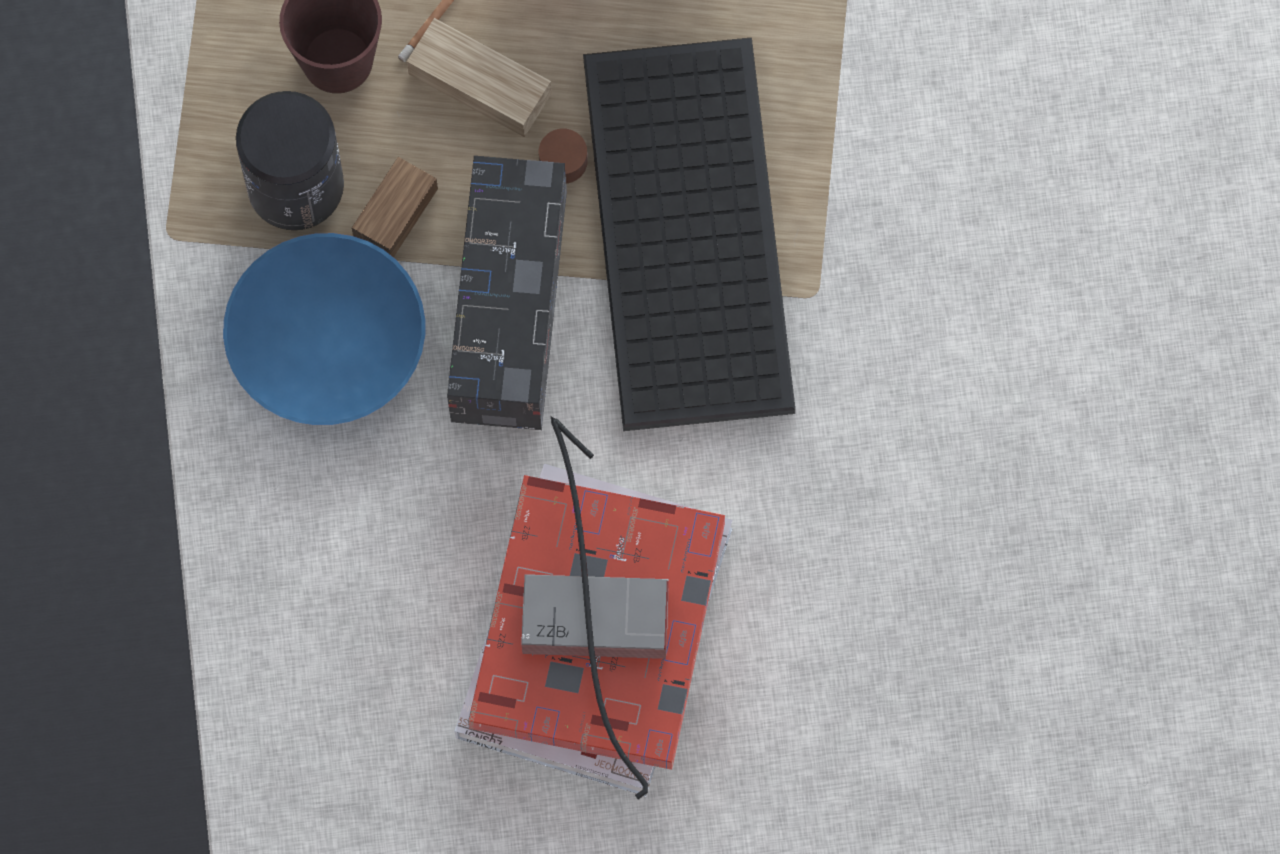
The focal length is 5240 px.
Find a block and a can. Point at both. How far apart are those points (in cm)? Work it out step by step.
Block: at (395, 206), depth ≈ 396.2 cm
Can: at (290, 160), depth ≈ 388.2 cm
Difference in the image plane ≈ 8.0 cm
Depth difference = 396.2 - 388.2 = 8.0 cm
Distance = √(difference in the image plane² + depth difference²) = √(8.0² + 8.0²) = 11.3 cm
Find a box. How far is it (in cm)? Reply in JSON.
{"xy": [565, 682], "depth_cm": 382.8}
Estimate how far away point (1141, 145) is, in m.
3.997
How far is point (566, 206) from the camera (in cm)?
398.6
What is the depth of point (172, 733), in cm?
469.3
